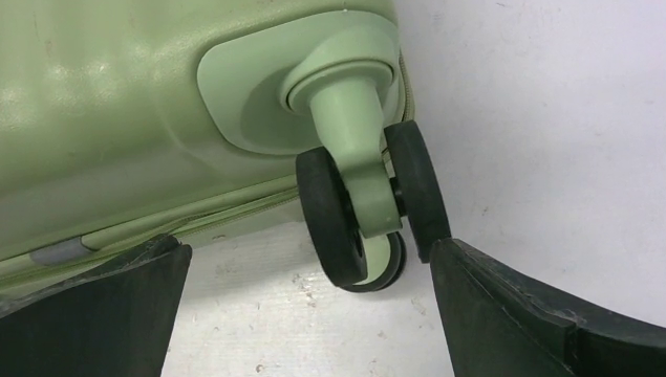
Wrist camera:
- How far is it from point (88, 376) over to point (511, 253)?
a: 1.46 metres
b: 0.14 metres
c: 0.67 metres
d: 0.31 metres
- d
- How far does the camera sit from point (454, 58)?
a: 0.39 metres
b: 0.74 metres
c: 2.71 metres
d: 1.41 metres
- a
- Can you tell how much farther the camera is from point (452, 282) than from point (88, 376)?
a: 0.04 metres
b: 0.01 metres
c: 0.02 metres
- a
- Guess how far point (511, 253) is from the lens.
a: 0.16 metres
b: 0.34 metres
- b
